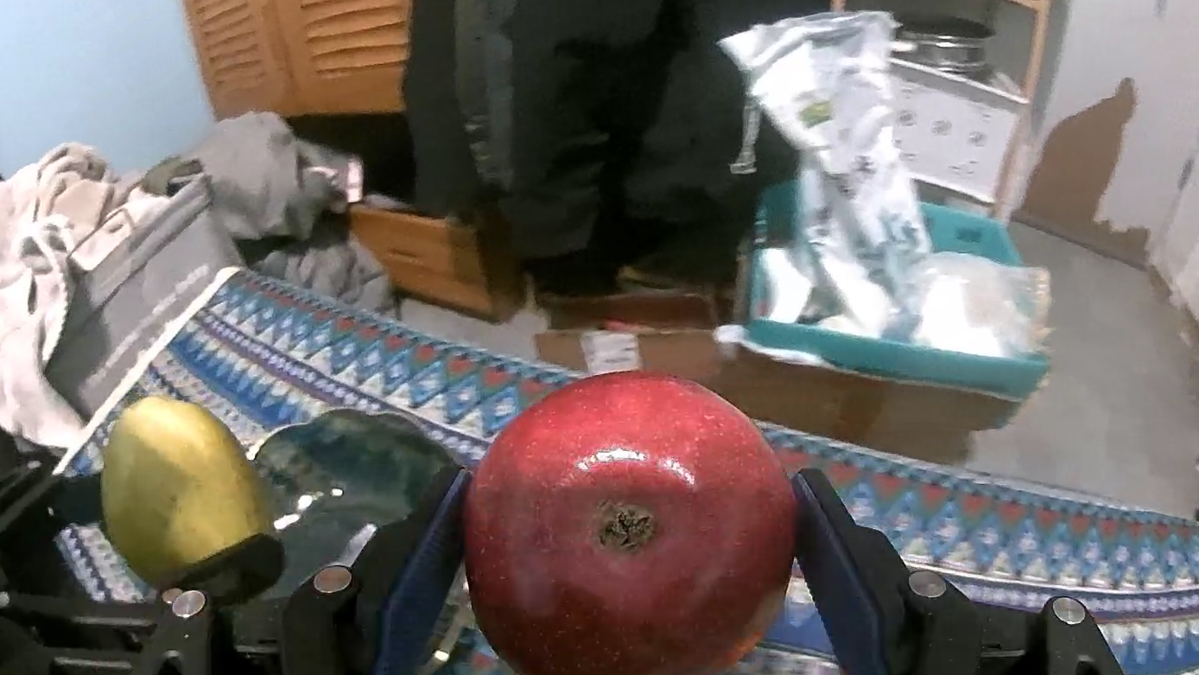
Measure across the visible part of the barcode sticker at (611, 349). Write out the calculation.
Actual size ~ 7.9 cm
Endpoints: (584, 353), (638, 347)
Size in the image = sqrt((638 - 584)**2 + (353 - 347)**2) = 54 px
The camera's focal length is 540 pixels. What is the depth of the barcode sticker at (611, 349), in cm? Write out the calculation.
Distance = focal length * actual size / size in the image = 540 * 7.9 / 54 = 79.0 cm
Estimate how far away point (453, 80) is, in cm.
57.2
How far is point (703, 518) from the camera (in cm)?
8.2
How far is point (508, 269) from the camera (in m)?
0.954
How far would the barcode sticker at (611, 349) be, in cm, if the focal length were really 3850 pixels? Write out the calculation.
Distance = focal length * actual size / size in the image = 3850 * 7.9 / 54 = 563.2 cm
